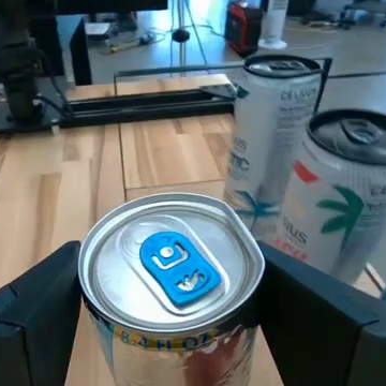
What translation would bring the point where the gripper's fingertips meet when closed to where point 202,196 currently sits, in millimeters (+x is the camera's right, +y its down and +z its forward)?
(10, -18, 3)

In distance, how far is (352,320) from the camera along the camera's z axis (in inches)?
2.58

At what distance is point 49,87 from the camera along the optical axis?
0.622 metres

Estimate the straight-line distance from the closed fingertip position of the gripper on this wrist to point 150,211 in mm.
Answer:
15

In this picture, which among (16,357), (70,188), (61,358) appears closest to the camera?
(16,357)

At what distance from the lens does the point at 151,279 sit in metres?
0.092

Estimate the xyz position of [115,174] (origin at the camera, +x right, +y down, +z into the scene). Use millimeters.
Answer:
(-112, -27, 491)

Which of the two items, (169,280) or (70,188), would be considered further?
(70,188)

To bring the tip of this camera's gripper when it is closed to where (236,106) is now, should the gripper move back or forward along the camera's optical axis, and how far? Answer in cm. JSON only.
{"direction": "forward", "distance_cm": 17.2}

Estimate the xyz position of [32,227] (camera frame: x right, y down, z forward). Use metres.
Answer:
(-0.194, 0.042, 0.399)

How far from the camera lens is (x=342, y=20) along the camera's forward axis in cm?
417.2

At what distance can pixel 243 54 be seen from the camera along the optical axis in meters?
3.449

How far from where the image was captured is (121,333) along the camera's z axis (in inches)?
3.29

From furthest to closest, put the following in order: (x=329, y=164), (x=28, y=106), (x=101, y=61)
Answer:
(x=101, y=61), (x=28, y=106), (x=329, y=164)

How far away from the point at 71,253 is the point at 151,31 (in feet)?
13.631

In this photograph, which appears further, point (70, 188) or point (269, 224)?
point (70, 188)

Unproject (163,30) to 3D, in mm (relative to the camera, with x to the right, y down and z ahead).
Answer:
(-335, -1809, 3886)

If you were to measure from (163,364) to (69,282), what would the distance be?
31mm

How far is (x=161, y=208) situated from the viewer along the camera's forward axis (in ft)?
0.368

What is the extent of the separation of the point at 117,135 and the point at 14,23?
222 millimetres

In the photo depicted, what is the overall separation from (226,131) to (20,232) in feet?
1.193

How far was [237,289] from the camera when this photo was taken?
0.295 feet

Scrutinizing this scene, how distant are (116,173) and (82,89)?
320 millimetres

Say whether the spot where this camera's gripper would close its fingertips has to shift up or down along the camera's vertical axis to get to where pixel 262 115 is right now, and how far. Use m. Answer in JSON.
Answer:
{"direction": "up", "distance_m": 0.076}

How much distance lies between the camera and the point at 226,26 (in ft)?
11.861

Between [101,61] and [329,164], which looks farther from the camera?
[101,61]

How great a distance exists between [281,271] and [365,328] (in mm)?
26
